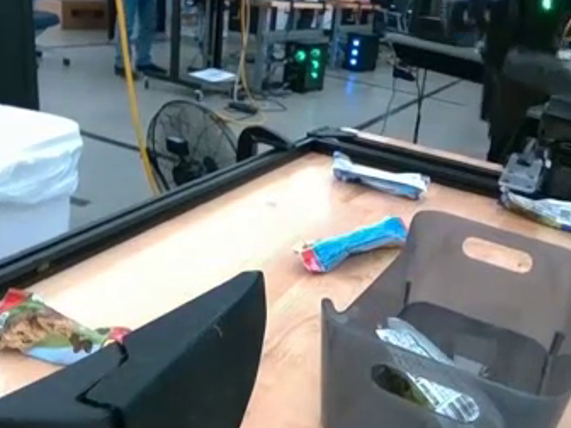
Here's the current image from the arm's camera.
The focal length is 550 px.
Of pixel (226, 296) and pixel (133, 291), the camera is farther from pixel (133, 291).
The photo places pixel (281, 89) at a depth of 4478 mm.
Pixel (503, 323) sits 432 mm from the camera.
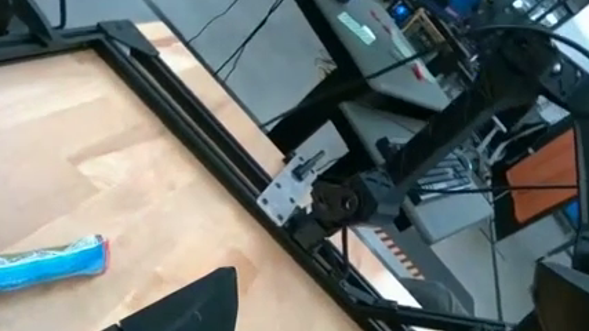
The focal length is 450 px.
Of pixel (273, 266) and pixel (301, 141), the camera is farther from pixel (301, 141).
The photo places pixel (46, 113) at a depth of 486 mm.
Pixel (386, 134) sits 983 mm from the camera.
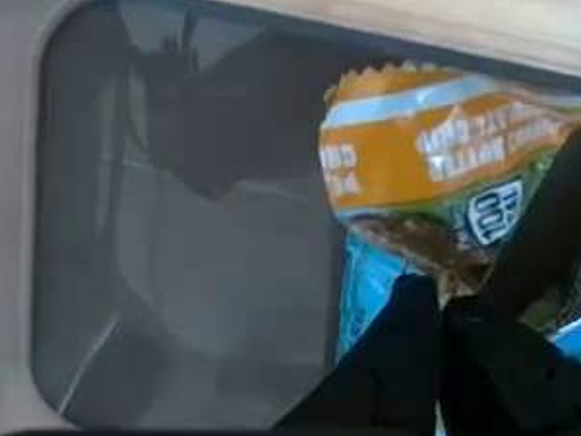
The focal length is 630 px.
Of pixel (206, 113) and pixel (202, 355), the camera is farther from pixel (202, 355).
The photo places pixel (287, 117) at a depth of 151 mm.
Pixel (295, 270) sits 167 mm from the camera.
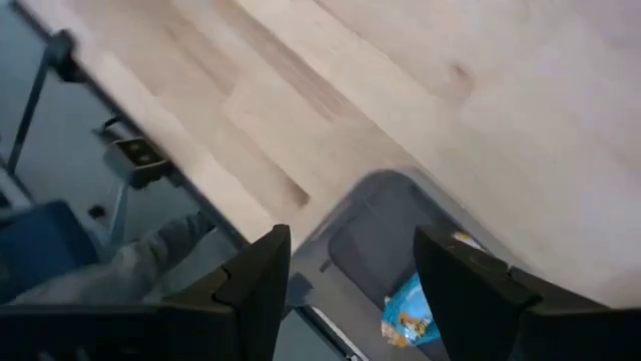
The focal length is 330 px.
Of pixel (448, 114) and pixel (116, 16), the camera is farther from pixel (116, 16).
The photo places pixel (412, 239) at a depth of 285 mm.
Pixel (563, 100) sits 225 mm from the camera.
